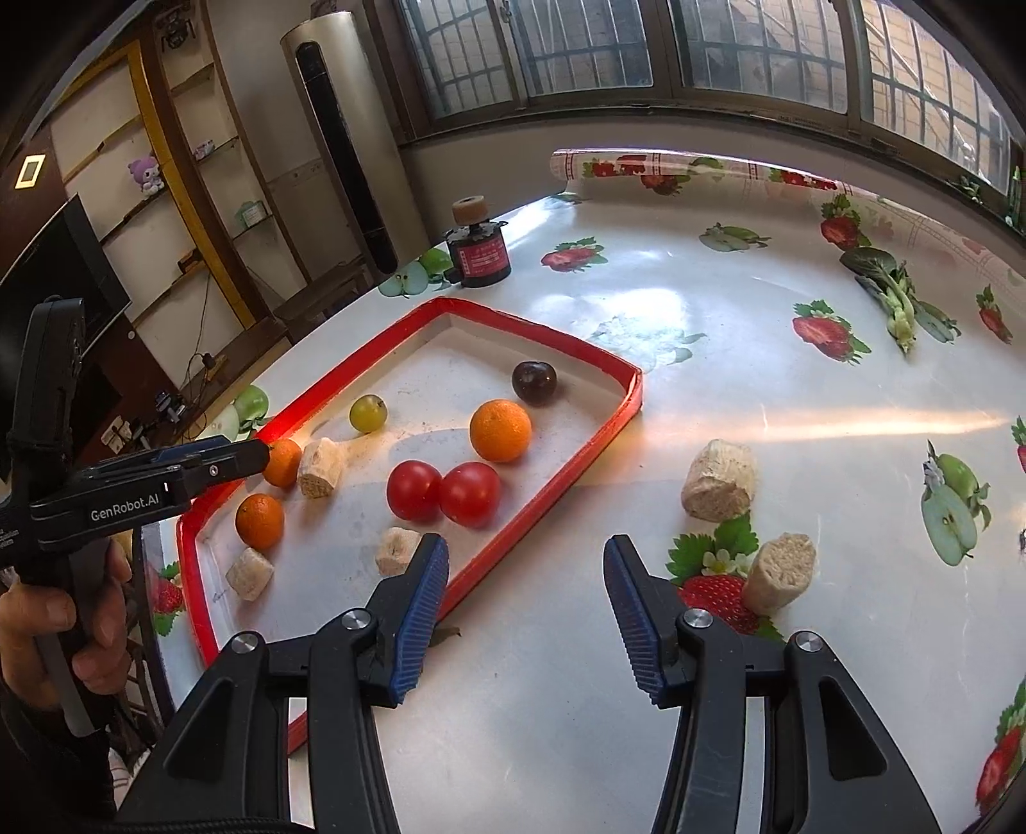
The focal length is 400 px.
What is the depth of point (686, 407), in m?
0.229
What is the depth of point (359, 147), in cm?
131.4
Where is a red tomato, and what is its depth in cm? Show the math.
Location: (472, 491)
Endpoints: (470, 462), (470, 527)
Span in pixels = 527 - 462 = 65 px
True span: about 3.2 cm
Distance = focal length * true span / span in pixels = 400 * 3.2 / 65 = 19.7 cm
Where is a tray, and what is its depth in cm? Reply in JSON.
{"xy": [450, 354], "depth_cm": 30.8}
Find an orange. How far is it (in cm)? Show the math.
Location: (500, 426)
Endpoints: (500, 399), (500, 462)
Span in pixels = 462 - 399 = 63 px
True span: about 3.4 cm
Distance = focal length * true span / span in pixels = 400 * 3.4 / 63 = 21.6 cm
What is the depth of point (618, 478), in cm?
20.7
